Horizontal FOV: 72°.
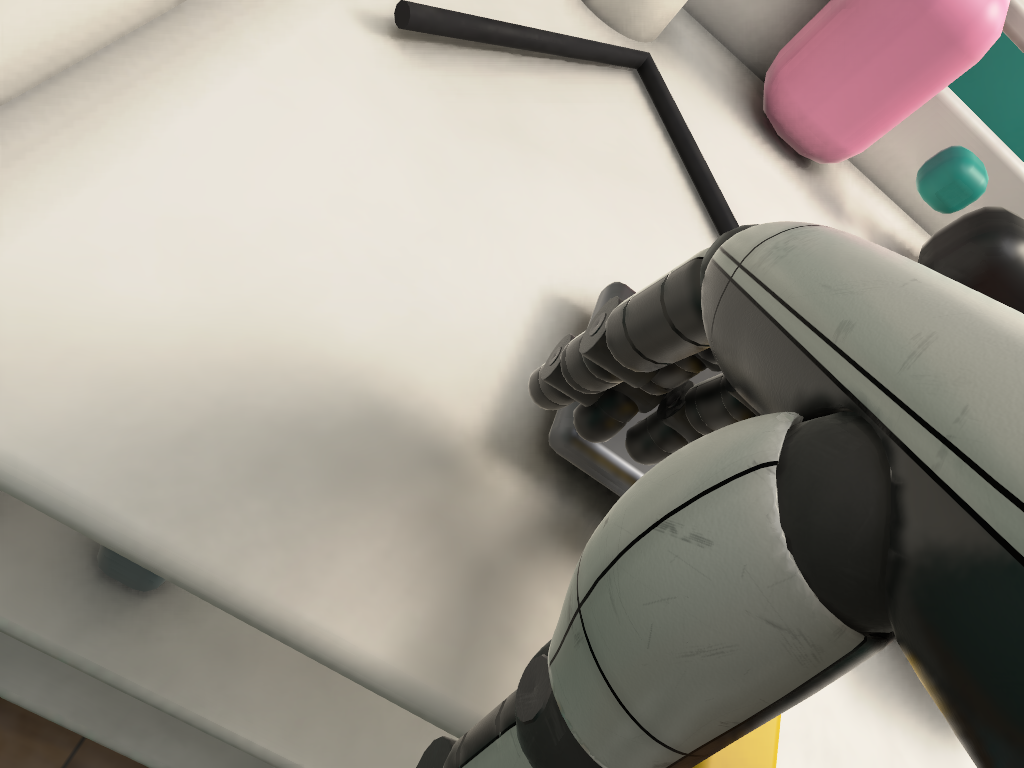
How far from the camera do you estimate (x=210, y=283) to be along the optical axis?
0.946ft

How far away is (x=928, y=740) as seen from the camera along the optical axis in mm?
398

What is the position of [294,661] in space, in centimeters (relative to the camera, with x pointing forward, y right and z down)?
(54.4, -16.9, 21.6)

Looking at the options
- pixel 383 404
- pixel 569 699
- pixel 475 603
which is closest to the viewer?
pixel 569 699

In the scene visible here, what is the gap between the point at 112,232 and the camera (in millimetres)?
276

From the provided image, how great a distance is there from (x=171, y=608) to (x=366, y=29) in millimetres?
424

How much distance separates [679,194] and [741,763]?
0.415 metres

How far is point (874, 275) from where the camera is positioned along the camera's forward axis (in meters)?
0.115

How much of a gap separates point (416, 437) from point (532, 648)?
0.333 ft

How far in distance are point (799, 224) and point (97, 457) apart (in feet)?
0.746

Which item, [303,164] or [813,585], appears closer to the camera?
[813,585]

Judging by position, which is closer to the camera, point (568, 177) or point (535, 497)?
point (535, 497)

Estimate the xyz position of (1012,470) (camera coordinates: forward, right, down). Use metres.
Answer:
(0.077, 0.055, 0.009)

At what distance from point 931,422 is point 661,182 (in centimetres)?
47.0

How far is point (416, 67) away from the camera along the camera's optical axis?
1.409ft

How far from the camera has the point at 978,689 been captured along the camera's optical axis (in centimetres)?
7.5

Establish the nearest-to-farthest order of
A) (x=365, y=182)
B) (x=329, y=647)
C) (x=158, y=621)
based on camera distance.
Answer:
1. (x=329, y=647)
2. (x=365, y=182)
3. (x=158, y=621)

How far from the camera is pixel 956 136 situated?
71.8 centimetres

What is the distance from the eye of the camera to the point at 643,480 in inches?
4.62

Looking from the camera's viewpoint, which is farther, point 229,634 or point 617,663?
point 229,634

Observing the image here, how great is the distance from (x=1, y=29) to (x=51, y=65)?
40 mm

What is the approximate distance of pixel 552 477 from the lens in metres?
0.339

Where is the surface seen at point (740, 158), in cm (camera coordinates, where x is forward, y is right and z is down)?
(62.1, 20.3, -20.0)
